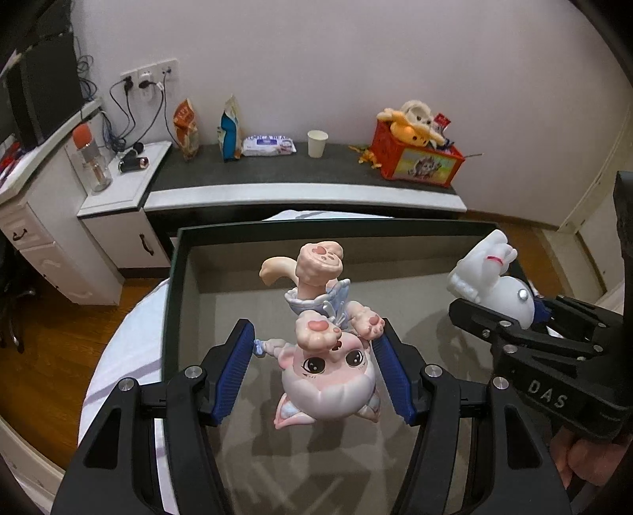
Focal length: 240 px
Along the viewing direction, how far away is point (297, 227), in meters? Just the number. 0.162
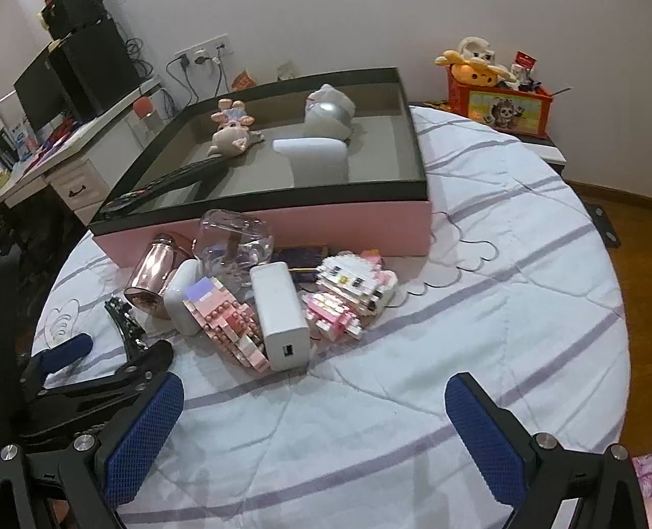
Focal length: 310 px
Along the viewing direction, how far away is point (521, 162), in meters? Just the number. 0.248
